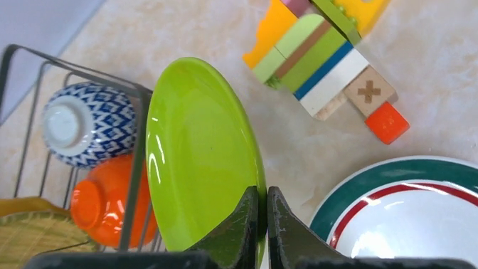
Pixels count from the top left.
> Which sits in front relative to the camera, the lime green plate seen at (203, 155) or the patterned bowl seen at (89, 127)?
Should be the lime green plate.
> What's the actual width across the wooden tile seen at (368, 91) in mm?
Best guess: 30 mm.
> Camera-to-wooden tile seen at (368, 91) range in mm?
Depth: 246 mm.
